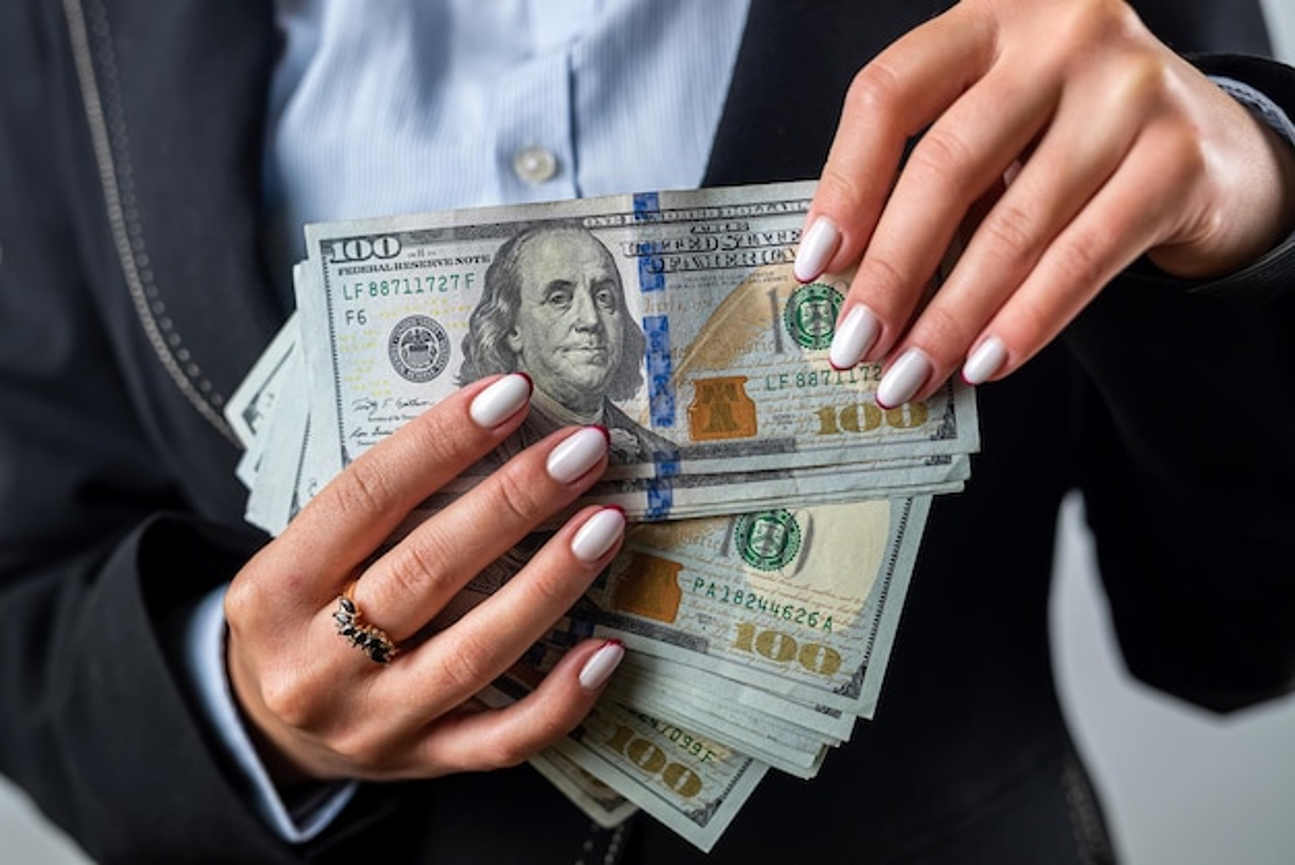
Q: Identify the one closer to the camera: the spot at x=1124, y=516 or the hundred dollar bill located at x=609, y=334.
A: hundred dollar bill located at x=609, y=334
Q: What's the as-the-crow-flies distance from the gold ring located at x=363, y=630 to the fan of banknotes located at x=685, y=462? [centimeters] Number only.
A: 8.5
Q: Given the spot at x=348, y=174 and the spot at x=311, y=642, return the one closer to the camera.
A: spot at x=311, y=642
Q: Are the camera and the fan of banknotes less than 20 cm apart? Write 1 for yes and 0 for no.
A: 0
